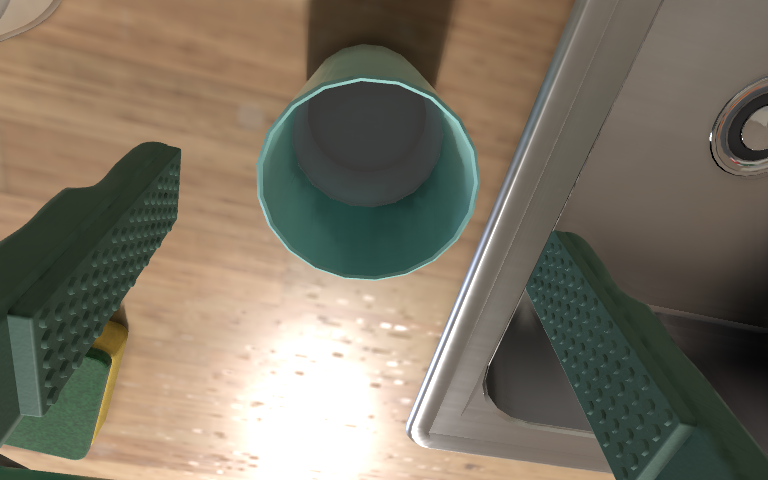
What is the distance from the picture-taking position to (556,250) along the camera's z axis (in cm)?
14.3

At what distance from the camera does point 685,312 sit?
1.782ft

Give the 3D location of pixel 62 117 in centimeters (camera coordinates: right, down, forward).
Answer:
(-15.6, -5.9, 24.8)

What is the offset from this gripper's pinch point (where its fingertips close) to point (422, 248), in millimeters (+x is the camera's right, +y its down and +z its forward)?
(19, 7, 44)

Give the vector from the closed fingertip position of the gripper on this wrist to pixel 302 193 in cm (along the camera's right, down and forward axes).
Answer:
(-2.9, -1.5, 6.1)

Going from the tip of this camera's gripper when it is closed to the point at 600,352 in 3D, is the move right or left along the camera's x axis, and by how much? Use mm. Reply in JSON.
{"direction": "right", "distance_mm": 53}

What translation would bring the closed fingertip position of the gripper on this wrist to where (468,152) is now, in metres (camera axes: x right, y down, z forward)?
(0.032, -0.024, 0.021)

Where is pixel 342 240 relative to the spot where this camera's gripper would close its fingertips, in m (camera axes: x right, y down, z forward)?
(-0.012, 0.005, 0.056)

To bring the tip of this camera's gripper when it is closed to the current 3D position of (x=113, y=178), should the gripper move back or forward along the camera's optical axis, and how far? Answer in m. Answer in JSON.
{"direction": "back", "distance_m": 0.036}

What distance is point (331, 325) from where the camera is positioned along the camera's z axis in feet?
1.045

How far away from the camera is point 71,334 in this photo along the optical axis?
8.8 cm

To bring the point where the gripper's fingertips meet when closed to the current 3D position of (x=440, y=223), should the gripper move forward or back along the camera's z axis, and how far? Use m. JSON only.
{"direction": "forward", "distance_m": 0.045}

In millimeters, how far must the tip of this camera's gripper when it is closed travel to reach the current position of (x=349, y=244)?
56

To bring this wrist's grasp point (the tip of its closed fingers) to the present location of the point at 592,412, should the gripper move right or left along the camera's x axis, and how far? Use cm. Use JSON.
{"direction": "right", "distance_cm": 5.1}

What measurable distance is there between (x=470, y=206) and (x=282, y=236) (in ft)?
0.214

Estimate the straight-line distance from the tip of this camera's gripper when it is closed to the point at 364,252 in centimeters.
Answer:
5.3

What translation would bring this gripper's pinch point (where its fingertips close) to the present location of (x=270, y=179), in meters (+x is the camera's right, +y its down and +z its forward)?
(-0.035, -0.017, 0.031)

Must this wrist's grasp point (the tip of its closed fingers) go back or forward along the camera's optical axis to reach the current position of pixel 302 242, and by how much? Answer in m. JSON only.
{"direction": "forward", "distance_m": 0.040}

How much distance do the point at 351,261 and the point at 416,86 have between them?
71 mm

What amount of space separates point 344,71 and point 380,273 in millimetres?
71
